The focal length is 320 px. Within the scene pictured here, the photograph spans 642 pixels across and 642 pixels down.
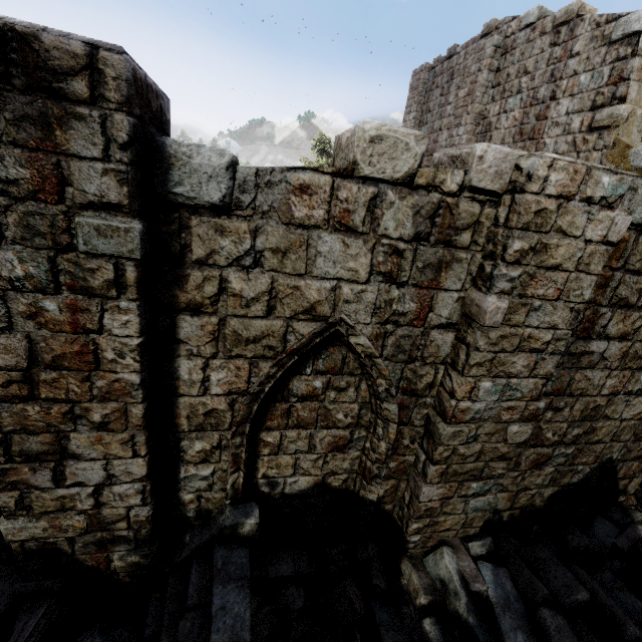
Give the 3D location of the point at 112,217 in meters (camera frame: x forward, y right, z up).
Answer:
(2.35, -1.52, 0.76)

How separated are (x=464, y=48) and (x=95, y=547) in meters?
18.3

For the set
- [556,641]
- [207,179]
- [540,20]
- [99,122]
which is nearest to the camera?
[99,122]

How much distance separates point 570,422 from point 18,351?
6.92 m

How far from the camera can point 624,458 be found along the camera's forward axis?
584cm

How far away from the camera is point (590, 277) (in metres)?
3.54

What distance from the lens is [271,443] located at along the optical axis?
14.0 feet

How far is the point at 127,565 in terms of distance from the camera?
3.65m

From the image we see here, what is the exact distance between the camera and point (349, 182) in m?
2.94

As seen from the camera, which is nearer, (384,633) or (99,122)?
(99,122)

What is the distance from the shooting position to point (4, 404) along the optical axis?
2689mm

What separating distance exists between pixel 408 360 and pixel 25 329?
3.66 metres

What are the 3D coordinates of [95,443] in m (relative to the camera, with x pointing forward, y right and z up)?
(3.02, -2.12, -1.15)

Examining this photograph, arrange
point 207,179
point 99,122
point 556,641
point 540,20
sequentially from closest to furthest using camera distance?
point 99,122, point 207,179, point 556,641, point 540,20

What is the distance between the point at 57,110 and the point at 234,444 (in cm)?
336

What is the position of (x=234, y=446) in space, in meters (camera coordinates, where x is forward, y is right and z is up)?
(3.79, -1.02, -1.49)

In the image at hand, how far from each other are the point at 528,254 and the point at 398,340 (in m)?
1.57

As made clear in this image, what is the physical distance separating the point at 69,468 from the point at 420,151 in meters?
4.45

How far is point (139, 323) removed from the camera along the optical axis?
2.71 metres

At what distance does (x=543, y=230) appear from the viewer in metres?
3.18

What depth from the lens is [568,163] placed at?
296cm

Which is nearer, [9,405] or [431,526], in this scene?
[9,405]

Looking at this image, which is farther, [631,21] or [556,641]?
[631,21]
